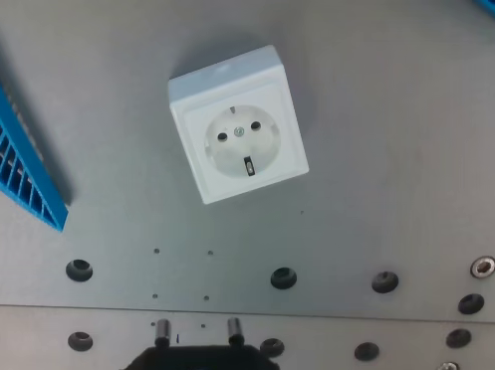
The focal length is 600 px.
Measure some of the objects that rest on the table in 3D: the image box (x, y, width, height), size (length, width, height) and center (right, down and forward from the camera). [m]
1. white power socket: [168, 46, 141, 158]; [0.062, 0.060, 0.050]; [-0.007, -0.035, 0.343] m

